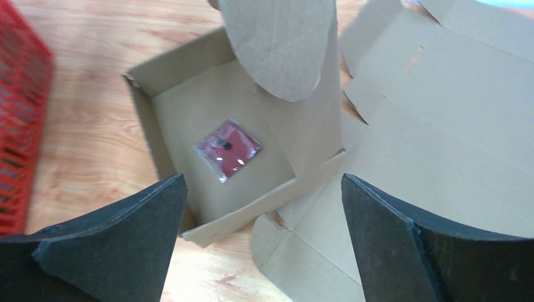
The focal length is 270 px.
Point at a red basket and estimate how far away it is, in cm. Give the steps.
Position in the image: (26, 60)
Opposite edges: (26, 23), (26, 219)
Apparent size = 219 − 23 = 196 px
Actual size ≈ 29.1 cm
Distance from the camera = focal length × actual size / apparent size = 270 × 29.1 / 196 = 40.1 cm
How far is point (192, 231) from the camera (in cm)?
25.9
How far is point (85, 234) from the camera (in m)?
0.070
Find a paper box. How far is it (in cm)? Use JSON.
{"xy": [440, 88], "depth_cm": 39.9}
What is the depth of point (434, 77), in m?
0.408
